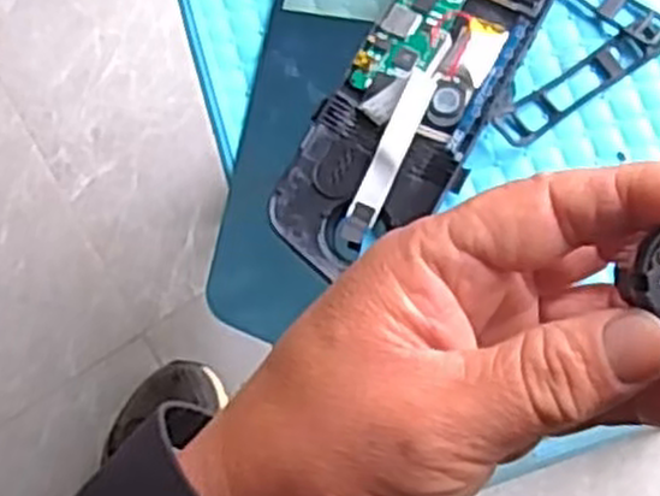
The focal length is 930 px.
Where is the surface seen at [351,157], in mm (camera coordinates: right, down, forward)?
(10, -43, 432)

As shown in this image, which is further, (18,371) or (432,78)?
(18,371)

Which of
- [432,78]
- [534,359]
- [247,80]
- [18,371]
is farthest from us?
[18,371]

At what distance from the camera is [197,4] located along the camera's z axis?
18.58 inches

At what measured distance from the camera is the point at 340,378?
23.8 centimetres

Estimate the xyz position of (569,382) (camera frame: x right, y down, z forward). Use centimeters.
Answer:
(5.9, 3.3, 22.6)

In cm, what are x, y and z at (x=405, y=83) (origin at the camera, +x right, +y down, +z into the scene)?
(3.5, -7.6, 42.3)

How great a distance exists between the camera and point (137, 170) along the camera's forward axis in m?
0.963

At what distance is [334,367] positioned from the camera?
0.240 metres

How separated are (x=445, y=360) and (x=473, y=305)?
0.020m

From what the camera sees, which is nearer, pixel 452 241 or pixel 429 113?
pixel 452 241

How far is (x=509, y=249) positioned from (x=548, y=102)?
0.710 ft

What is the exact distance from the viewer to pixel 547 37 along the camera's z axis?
442 mm

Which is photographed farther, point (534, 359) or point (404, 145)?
point (404, 145)

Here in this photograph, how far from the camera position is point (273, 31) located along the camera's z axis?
1.513ft

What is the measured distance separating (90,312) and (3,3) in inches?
13.76

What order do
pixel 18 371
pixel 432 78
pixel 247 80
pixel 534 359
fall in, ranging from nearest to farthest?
pixel 534 359, pixel 432 78, pixel 247 80, pixel 18 371

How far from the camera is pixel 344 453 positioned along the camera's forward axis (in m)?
0.233

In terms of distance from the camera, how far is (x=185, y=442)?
27.2cm

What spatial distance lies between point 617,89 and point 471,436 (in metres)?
0.262

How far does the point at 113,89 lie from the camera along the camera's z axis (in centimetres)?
98.4

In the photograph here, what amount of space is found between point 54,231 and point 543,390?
2.640 feet

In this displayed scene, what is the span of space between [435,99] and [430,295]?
8.08 inches
